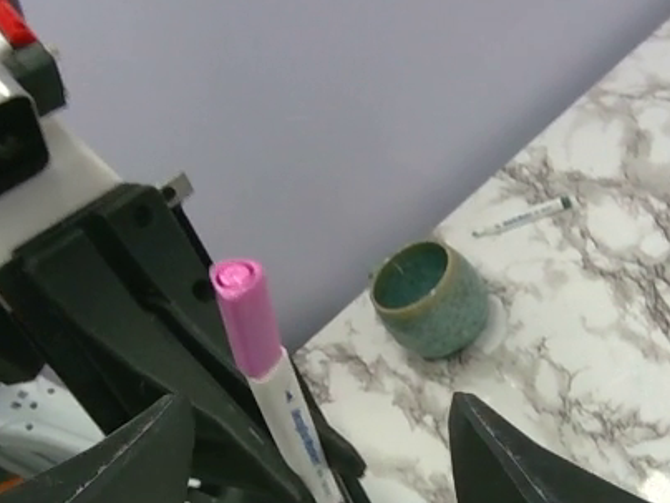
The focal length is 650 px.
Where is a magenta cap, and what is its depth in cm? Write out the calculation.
Position in the image: (239, 281)
Edges: (225, 323), (273, 310)
Apparent span = sqrt((273 - 225)**2 + (323 - 310)**2) = 50 px
Actual span ~ 1.2 cm
Depth = focal length * actual span / apparent span = 650 * 1.2 / 50 = 15.6 cm
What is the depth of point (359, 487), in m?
0.624
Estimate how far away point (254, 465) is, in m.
0.210
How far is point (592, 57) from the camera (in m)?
0.791
